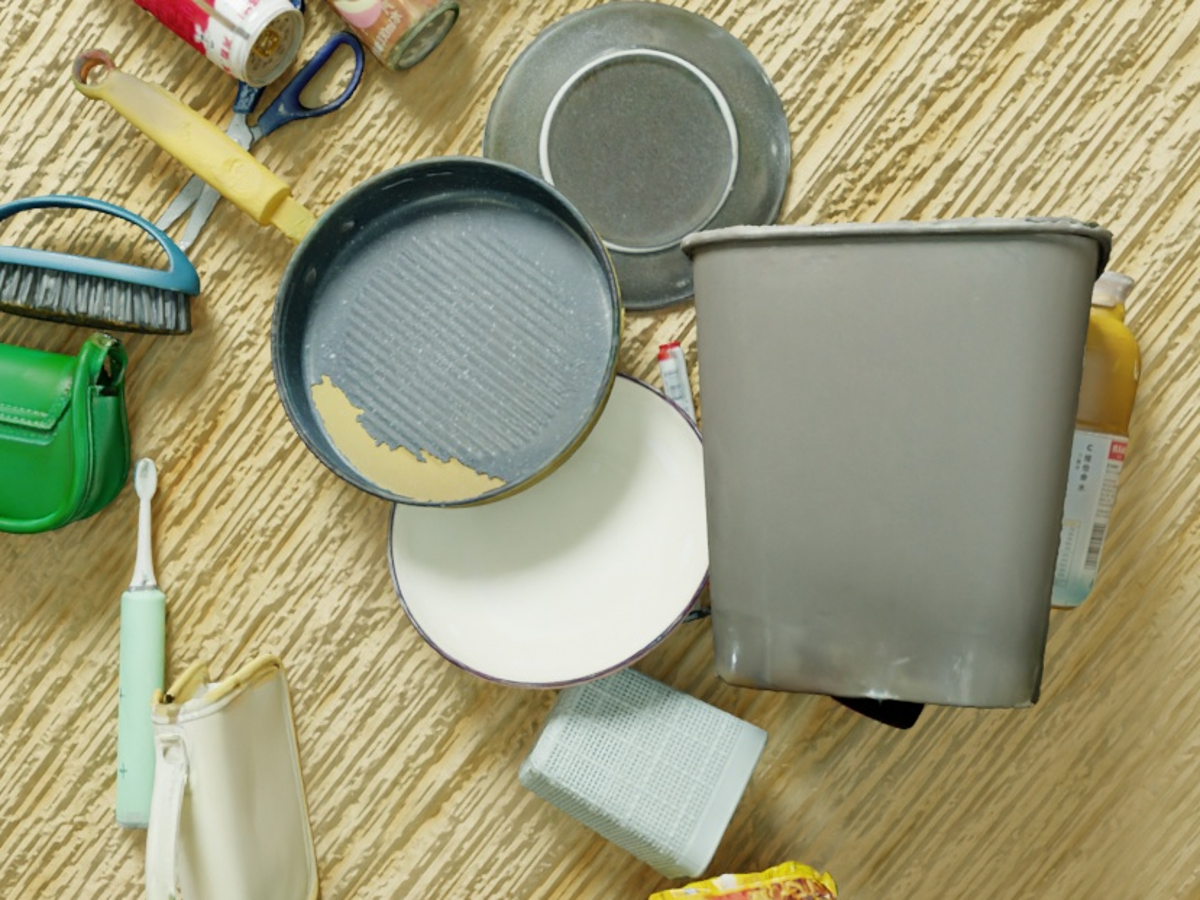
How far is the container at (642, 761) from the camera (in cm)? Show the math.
Edge pixels: (546, 722), (735, 811)
Real span parallel to the image plane ≈ 11.9 cm
Span in the image = √((735 − 546)² + (811 − 722)²) = 209 px
Focal length ≈ 1330 px
Depth = focal length × real span ÷ span in the image = 1330 × 11.9 ÷ 209 = 75.7 cm
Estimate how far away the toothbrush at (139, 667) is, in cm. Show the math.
Edge pixels: (149, 459), (137, 828)
Real span parallel to the image plane ≈ 22.1 cm
Span in the image = √((149 − 137)² + (828 − 459)²) = 369 px
Depth = focal length × real span ÷ span in the image = 1330 × 22.1 ÷ 369 = 79.7 cm
